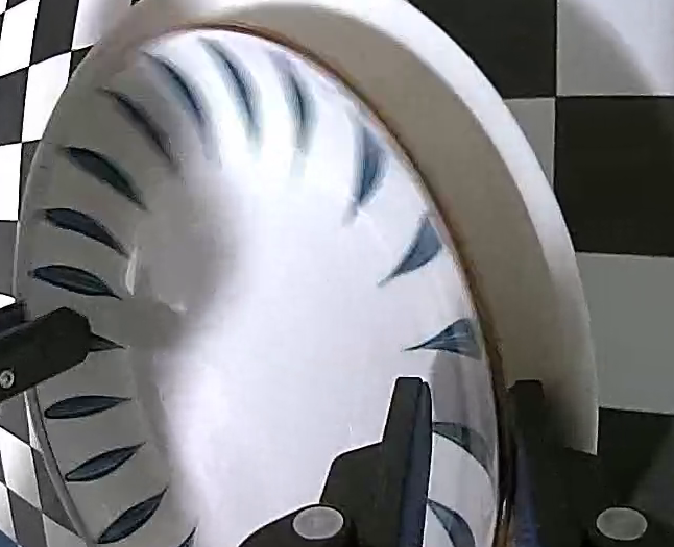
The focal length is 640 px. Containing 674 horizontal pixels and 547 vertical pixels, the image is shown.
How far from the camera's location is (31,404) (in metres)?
0.205

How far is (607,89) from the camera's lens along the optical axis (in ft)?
0.448

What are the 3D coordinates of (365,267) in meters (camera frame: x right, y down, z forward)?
(0.006, -0.001, 0.143)

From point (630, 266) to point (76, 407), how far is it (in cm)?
17.8

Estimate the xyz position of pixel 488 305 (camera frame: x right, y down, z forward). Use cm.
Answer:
(2.5, 0.5, 10.3)

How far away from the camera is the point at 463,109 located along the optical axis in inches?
4.25

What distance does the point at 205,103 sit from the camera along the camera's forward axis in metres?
0.160

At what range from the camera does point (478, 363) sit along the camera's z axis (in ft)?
0.379

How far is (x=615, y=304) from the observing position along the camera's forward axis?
0.458ft

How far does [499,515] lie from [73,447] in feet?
0.515

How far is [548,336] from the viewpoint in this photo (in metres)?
0.100

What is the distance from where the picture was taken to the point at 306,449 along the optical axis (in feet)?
0.546

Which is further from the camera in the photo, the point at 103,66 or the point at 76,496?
the point at 76,496

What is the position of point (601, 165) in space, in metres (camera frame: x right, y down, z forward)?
(0.061, -0.025, 0.139)

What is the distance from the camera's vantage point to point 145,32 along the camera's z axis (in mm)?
158

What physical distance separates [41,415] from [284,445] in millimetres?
95

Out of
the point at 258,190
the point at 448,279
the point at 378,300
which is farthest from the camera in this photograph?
the point at 258,190

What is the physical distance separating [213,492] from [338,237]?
9.4 centimetres

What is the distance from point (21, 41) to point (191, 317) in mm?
202

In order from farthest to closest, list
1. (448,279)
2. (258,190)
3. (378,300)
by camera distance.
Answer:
(258,190), (378,300), (448,279)

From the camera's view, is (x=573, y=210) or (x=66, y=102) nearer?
(x=573, y=210)

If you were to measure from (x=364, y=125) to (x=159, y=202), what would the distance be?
0.289ft

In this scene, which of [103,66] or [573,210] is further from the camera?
[103,66]
